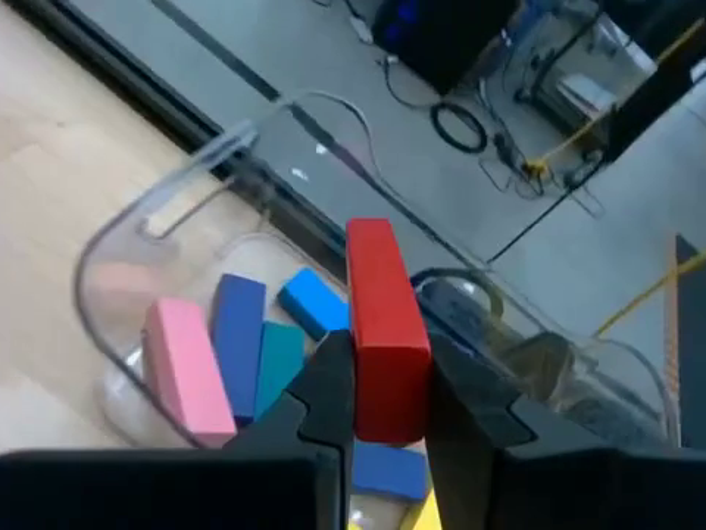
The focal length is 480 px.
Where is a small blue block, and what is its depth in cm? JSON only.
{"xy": [318, 309], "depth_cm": 27.5}
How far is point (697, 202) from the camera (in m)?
3.126
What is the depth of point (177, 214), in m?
0.285
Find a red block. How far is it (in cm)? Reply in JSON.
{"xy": [390, 336], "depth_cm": 9.3}
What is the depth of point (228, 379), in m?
0.232
